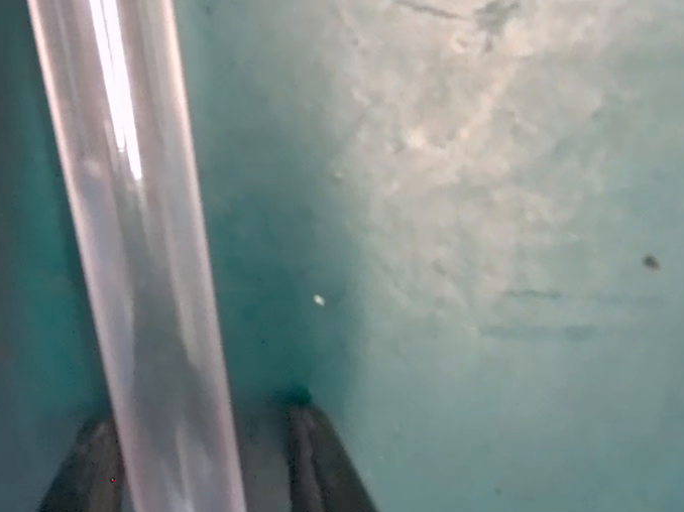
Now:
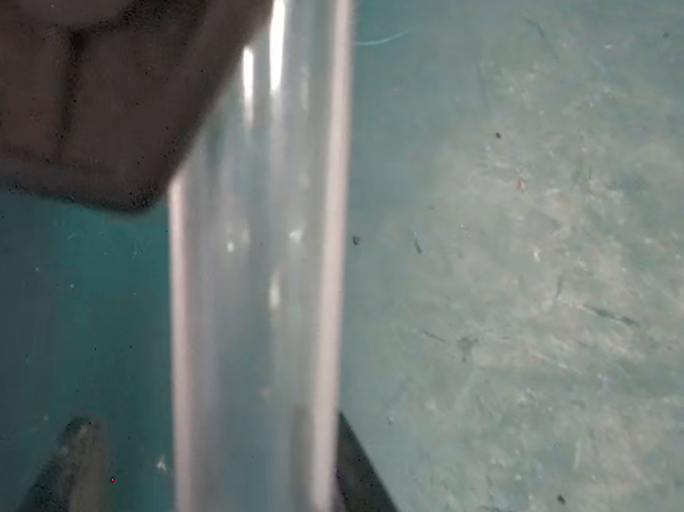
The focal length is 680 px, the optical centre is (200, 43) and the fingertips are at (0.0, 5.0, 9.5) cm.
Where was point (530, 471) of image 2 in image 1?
[598, 224]
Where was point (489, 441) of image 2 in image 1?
[527, 187]
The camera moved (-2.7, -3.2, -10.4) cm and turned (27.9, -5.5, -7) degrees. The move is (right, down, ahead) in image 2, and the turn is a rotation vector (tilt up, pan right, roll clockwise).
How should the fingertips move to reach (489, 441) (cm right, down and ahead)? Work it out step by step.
Same point in image 1: (527, 187)
Lens distortion: small, but non-square pixels can throw off triangulation
Depth ≈ 16.5 cm
Right of the camera ≈ 7.0 cm
Down from the camera ≈ 9.0 cm
From the fingertips = (right, down, depth) - fingertips = (7.0, 9.0, 16.5) - (0.0, 5.0, 9.5) = (7.0, 4.0, 7.0) cm
Between the fingers? no
